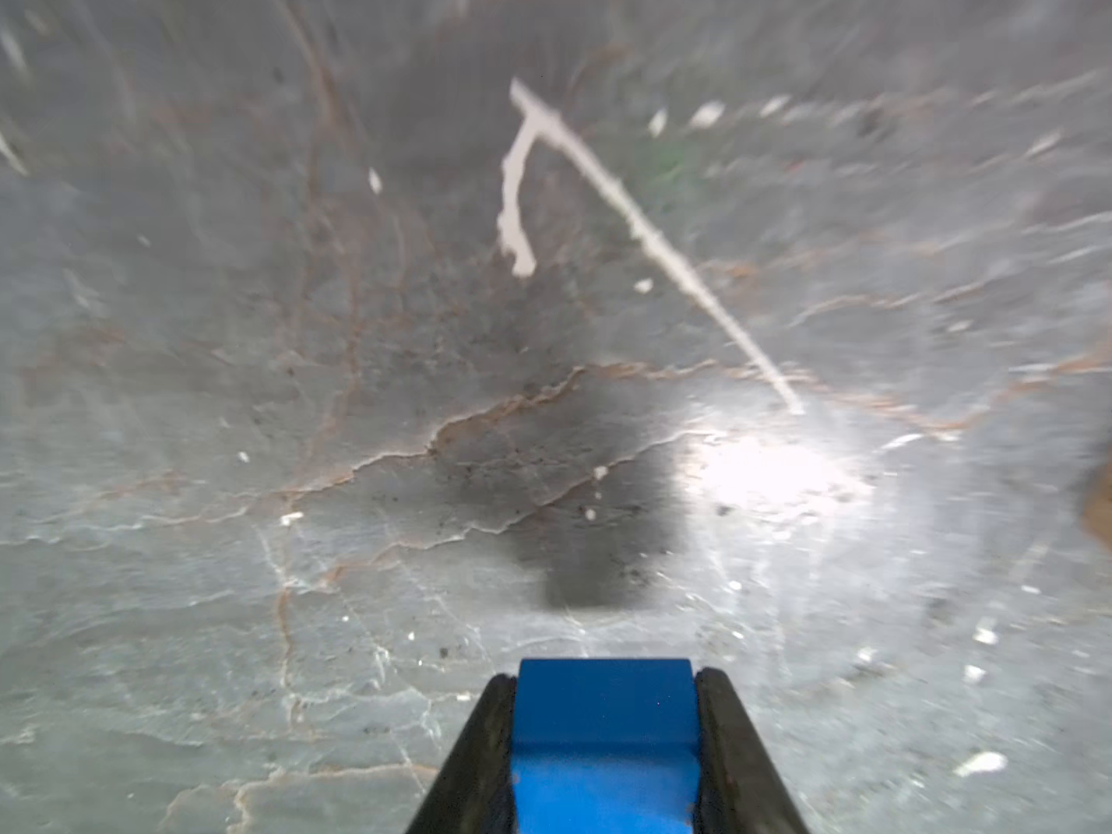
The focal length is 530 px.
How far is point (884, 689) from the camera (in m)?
0.133
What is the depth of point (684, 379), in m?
0.095
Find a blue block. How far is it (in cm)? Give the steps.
Location: (607, 715)
Edges: (512, 754), (698, 754)
Size in the image = 698 - 512 = 186 px
Physical size ≈ 2.7 cm
Distance = focal length * physical size / size in the image = 530 * 2.7 / 186 = 7.7 cm
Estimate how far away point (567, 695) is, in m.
0.082
